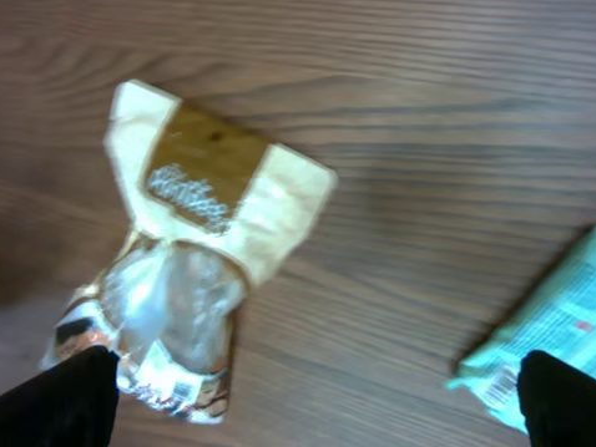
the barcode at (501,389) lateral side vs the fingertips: Right.
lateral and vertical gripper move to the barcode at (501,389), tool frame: Right by 10cm, down by 11cm.
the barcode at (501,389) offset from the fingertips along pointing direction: 10cm.
